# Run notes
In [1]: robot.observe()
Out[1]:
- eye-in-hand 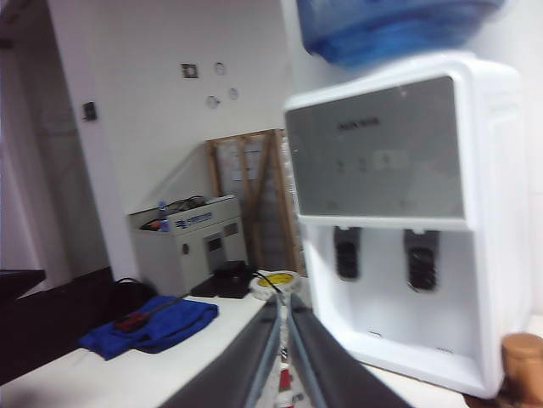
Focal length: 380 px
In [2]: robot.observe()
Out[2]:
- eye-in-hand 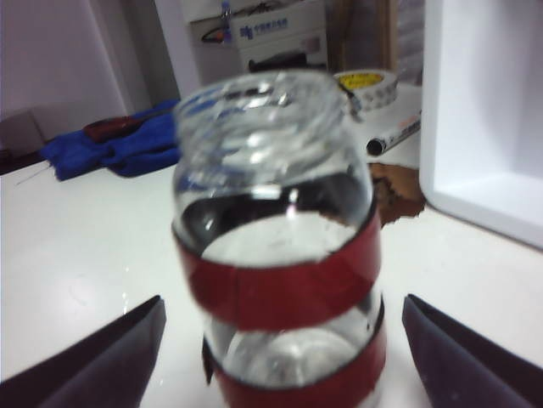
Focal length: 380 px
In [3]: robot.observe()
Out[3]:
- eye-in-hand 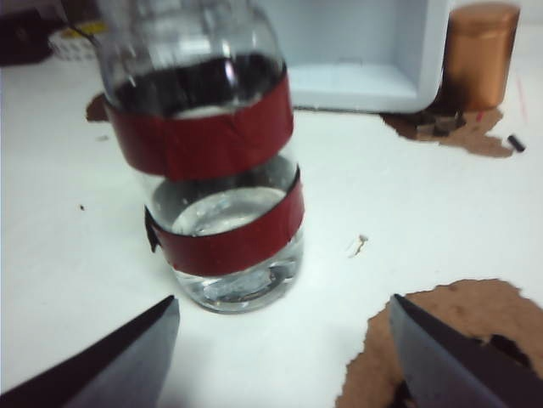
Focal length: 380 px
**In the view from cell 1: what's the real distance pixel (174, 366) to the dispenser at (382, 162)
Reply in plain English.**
Straight line: 47.5 centimetres.

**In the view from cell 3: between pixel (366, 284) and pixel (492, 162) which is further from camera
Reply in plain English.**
Probably pixel (492, 162).

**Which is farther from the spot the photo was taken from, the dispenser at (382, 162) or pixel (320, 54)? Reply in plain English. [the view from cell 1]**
Pixel (320, 54) is farther.

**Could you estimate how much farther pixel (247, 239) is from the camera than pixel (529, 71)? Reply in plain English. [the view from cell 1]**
I'd say 192.1 centimetres.

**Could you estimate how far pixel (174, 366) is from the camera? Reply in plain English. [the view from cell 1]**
Close to 65.0 centimetres.

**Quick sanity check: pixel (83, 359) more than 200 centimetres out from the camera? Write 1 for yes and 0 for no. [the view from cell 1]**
0

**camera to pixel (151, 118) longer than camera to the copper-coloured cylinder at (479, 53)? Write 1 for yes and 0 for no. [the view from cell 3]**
0

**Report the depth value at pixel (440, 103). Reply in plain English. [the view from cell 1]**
That's 42.4 centimetres.

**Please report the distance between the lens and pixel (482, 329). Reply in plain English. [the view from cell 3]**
15.9 centimetres or so.

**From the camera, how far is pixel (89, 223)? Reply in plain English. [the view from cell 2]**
Maybe 35.1 centimetres.

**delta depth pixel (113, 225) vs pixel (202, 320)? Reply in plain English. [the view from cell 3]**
Depth difference is 6.3 centimetres.

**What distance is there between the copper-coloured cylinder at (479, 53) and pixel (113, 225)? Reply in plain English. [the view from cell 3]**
Looks like 27.8 centimetres.

